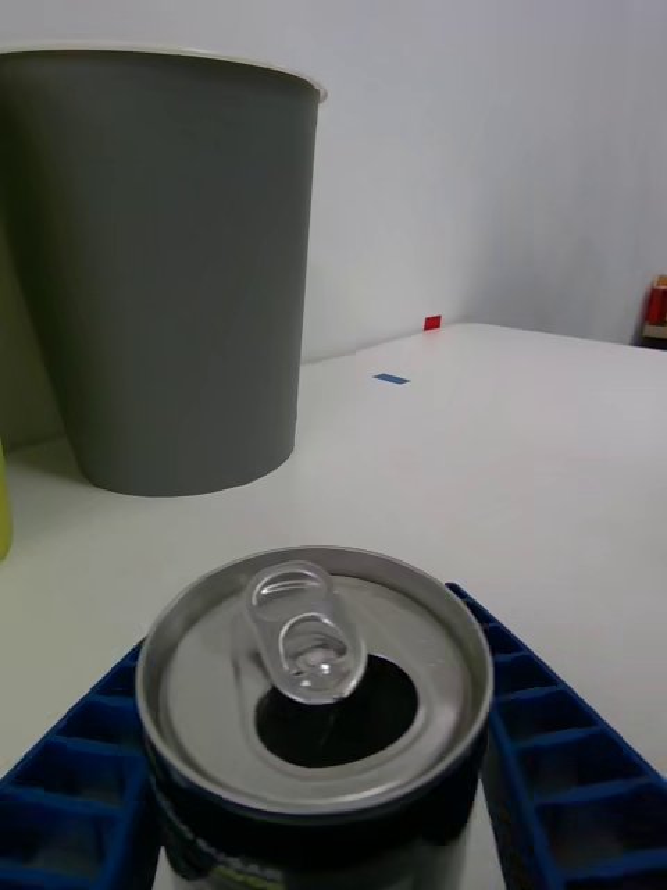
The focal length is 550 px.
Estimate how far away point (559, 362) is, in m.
0.628
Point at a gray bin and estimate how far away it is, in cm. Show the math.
Pixel: (159, 248)
Opposite edges: (160, 54), (160, 494)
Span in the image = 494 − 54 = 440 px
Actual span ≈ 22.6 cm
Distance = focal length × actual span / span in the image = 550 × 22.6 / 440 = 28.2 cm
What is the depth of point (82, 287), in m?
0.282
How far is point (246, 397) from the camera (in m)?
0.332
